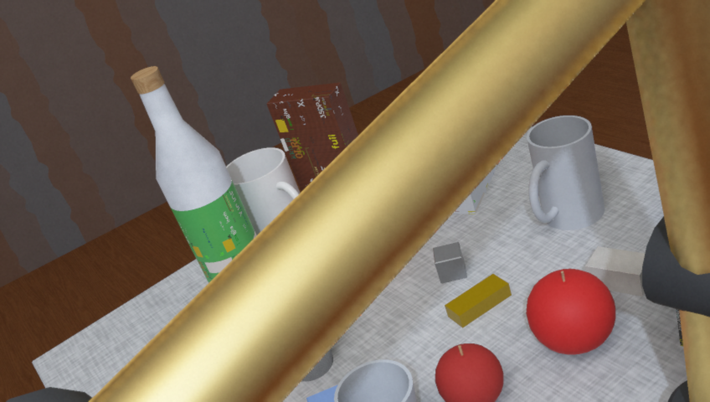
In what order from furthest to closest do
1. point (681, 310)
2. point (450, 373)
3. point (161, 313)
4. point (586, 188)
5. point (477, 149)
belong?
1. point (161, 313)
2. point (586, 188)
3. point (450, 373)
4. point (681, 310)
5. point (477, 149)

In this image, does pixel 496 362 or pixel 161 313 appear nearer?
pixel 496 362

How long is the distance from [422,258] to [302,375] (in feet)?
2.124

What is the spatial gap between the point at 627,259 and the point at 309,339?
57.3 centimetres

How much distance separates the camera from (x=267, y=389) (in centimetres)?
26.4

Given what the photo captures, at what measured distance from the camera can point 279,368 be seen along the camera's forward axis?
0.868 feet

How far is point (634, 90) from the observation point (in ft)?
9.109

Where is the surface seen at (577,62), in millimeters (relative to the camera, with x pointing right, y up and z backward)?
(94, 59, -330)

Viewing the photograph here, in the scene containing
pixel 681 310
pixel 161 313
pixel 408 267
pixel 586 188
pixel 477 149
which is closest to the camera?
pixel 477 149

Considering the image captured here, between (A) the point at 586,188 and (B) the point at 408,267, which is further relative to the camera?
(B) the point at 408,267

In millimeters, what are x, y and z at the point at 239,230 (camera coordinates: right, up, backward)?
(-132, -34, -897)

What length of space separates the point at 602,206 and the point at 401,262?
643 millimetres

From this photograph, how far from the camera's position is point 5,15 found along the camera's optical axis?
8.723ft

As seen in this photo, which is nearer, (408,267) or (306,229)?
(306,229)

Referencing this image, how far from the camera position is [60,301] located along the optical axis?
9.002 ft

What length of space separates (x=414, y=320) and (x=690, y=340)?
0.338 metres

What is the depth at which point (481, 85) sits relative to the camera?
1.002 ft

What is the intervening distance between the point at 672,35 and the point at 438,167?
0.587 feet

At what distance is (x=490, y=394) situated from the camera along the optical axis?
674 millimetres

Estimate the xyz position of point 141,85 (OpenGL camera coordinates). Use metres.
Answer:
(-0.221, 0.119, -0.811)

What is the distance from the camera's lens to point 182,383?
0.253 m

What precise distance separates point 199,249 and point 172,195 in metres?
0.075

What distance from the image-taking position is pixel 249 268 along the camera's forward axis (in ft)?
0.898
